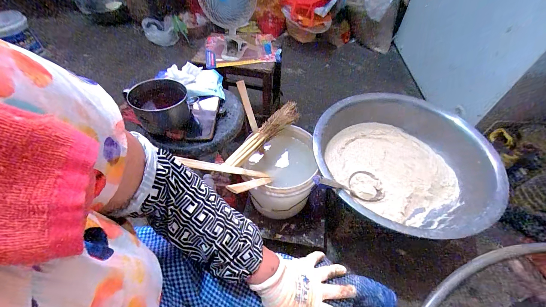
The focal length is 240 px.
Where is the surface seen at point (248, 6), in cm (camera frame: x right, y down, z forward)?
(-8.6, -52.1, 85.4)

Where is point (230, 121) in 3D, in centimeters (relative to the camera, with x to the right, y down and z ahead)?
(-12.7, -9.4, 71.0)

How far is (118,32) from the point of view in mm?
2233

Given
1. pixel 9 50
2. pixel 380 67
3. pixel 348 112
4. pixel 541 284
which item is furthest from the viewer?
pixel 380 67

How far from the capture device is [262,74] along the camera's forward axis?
992mm

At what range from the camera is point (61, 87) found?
0.619ft

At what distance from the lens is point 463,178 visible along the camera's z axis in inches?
32.50

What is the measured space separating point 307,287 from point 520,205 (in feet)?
3.750

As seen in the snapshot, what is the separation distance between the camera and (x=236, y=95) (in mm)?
773

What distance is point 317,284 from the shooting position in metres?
0.397

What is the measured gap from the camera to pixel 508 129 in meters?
1.025

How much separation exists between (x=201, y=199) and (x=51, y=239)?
0.206 metres

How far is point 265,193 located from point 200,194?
362 mm

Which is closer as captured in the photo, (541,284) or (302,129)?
(541,284)

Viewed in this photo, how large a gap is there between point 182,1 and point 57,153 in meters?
2.312

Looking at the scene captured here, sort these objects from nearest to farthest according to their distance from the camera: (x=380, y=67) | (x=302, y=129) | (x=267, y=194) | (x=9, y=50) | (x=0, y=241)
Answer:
(x=0, y=241) → (x=9, y=50) → (x=267, y=194) → (x=302, y=129) → (x=380, y=67)

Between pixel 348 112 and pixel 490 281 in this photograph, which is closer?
pixel 490 281

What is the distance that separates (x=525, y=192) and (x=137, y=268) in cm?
139.2

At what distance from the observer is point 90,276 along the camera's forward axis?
0.177 m

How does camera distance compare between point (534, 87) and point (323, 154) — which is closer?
point (323, 154)

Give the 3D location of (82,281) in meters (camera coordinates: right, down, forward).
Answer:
(-0.136, 0.092, 0.172)

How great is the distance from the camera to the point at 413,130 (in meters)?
0.920

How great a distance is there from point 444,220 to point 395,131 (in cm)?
34.6
